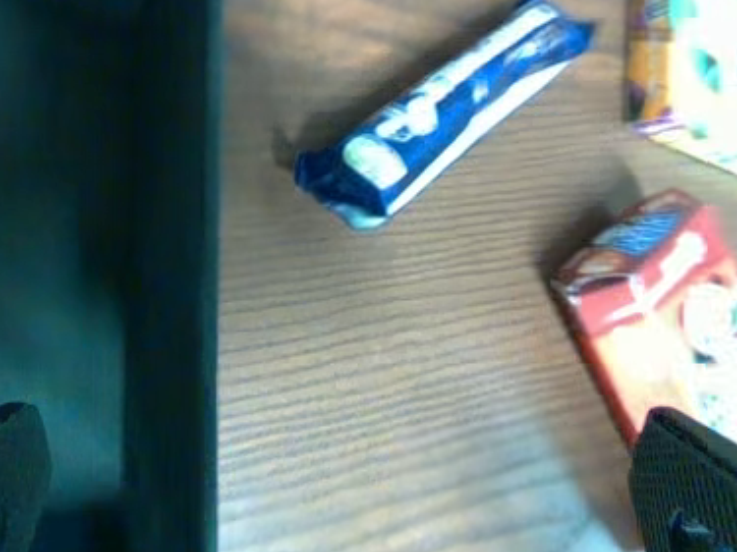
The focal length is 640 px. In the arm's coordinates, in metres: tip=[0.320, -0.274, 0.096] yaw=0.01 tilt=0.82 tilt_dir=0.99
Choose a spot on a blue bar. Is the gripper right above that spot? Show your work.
Blue bar: at (449, 109)
Going straight down, the gripper lands at: (147, 391)
Gap right in the image ≈ 0.088 m
Gap up in the image ≈ 0.092 m
Image right, in the arm's axes = (cos(yaw), sin(yaw)) = (cos(0.01), sin(0.01)) = (1.000, 0.010)
Image up, in the arm's axes = (-sin(yaw), cos(yaw)) = (-0.010, 1.000)
Move = gap right × image right + gap up × image up = 0.088 × (1.000, 0.010) + 0.092 × (-0.010, 1.000) = (0.087, 0.093) m
Target = tip + move = (0.320, -0.274) + (0.087, 0.093) = (0.407, -0.181) m
Length of the move = √(0.087² + 0.093²) = 0.127 m
Lined up (within 0.02 m)? 0.127 ≥ 0.02, so no
